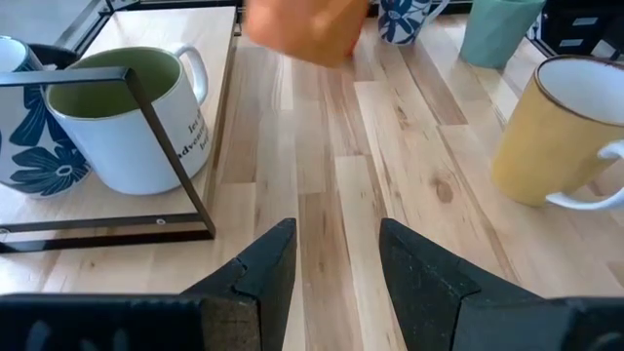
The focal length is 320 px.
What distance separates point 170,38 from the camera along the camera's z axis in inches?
17.77

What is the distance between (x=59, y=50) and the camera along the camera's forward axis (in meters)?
0.450

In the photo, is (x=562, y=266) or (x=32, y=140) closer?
(x=32, y=140)

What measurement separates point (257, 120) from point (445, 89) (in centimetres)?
26.5

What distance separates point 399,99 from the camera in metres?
0.431

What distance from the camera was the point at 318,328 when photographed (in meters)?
0.248

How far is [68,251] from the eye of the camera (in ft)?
0.951

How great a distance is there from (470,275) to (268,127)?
1.155 ft

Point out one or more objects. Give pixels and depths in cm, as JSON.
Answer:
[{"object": "olive-lined mug", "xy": [127, 116], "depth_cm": 20.4}]

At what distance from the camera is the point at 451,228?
30.4cm

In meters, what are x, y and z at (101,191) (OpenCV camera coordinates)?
(-0.187, 0.012, 0.276)

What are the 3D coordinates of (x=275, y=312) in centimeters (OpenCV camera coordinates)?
(-0.9, 3.0, 7.1)

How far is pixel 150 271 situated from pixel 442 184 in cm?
29.8

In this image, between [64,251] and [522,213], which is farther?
[522,213]

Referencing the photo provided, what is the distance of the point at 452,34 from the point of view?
0.544 meters

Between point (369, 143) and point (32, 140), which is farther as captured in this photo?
point (369, 143)

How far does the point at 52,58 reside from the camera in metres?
0.449

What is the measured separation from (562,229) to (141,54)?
0.413 meters
